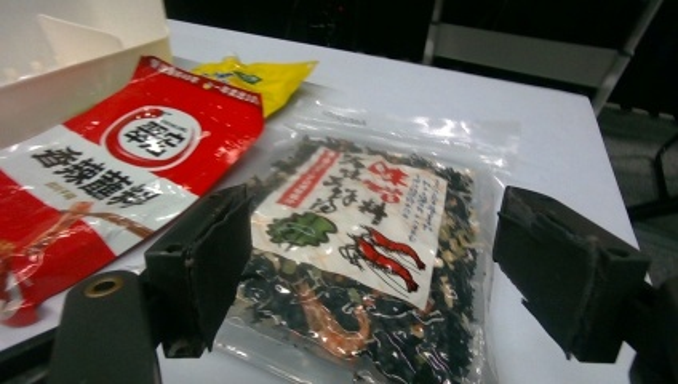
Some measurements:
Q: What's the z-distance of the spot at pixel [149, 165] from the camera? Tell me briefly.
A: That's 253mm.
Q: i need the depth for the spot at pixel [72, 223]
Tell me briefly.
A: Estimated at 197mm.
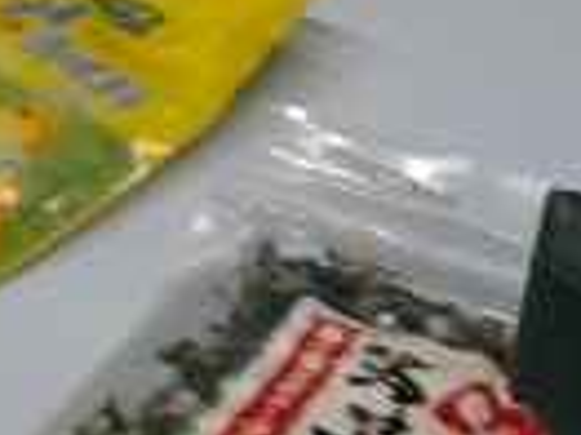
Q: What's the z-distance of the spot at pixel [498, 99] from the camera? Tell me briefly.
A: That's 368mm.
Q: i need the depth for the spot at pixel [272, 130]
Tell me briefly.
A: Estimated at 347mm.
